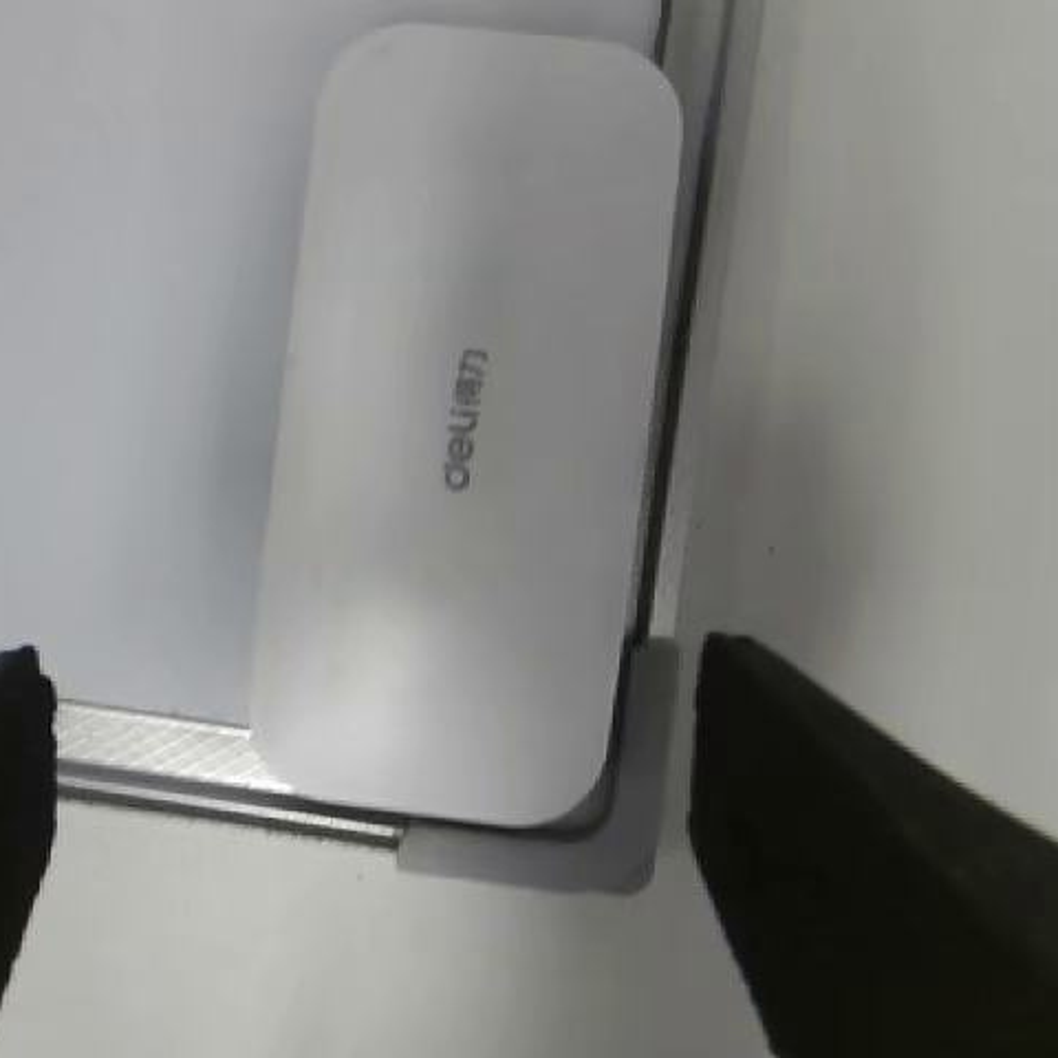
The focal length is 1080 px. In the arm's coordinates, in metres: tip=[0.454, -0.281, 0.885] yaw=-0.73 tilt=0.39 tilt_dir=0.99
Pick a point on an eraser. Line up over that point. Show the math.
Eraser: at (463, 422)
Spot straight below the gripper: (384, 620)
Gap right in the picture: about 0.014 m
Gap up in the picture: about 0.035 m
Picture right, in the arm's axes = (cos(yaw), sin(yaw)) = (cos(-0.73), sin(-0.73)) = (0.745, -0.667)
Picture up, in the arm's axes = (-sin(yaw), cos(yaw)) = (0.667, 0.745)
Move = gap right * picture right + gap up * picture up = 0.014 * (0.745, -0.667) + 0.035 * (0.667, 0.745) = (0.034, 0.017) m
New position = tip + move = (0.454, -0.281) + (0.034, 0.017) = (0.488, -0.264) m
Distance to move = sqrt(0.034^2 + 0.017^2) = 0.038 m
Lined up already (within 0.02 m)? 0.038 >= 0.02, so no
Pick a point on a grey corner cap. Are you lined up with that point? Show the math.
Grey corner cap: at (640, 821)
Spot straight below the gripper: (384, 620)
Gap right in the picture: about 0.047 m
Gap up in the picture: about -0.039 m
Picture right, in the arm's axes = (cos(yaw), sin(yaw)) = (cos(-0.73), sin(-0.73)) = (0.745, -0.667)
Picture up, in the arm's axes = (-sin(yaw), cos(yaw)) = (0.667, 0.745)
Move = gap right * picture right + gap up * picture up = 0.047 * (0.745, -0.667) + (-0.039) * (0.667, 0.745) = (0.009, -0.060) m
New position = tip + move = (0.454, -0.281) + (0.009, -0.060) = (0.463, -0.341) m
Distance to move = sqrt(0.009^2 + (-0.060)^2) = 0.061 m
Lined up (within 0.02 m)? 0.061 >= 0.02, so no
